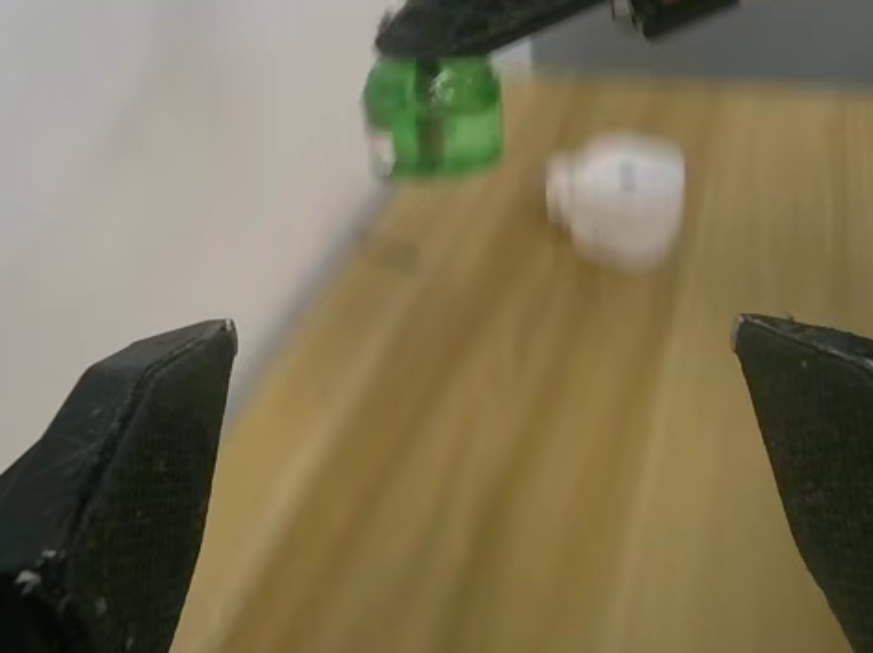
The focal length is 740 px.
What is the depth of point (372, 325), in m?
0.405
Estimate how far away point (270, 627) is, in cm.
28.7
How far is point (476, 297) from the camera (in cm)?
40.8
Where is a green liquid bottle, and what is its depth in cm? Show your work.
Pixel: (433, 112)
Opposite edges: (366, 117), (500, 117)
Apparent size = 500 - 366 = 134 px
Physical size ≈ 4.1 cm
Depth = focal length · physical size / apparent size = 740 · 4.1 / 134 = 22.6 cm
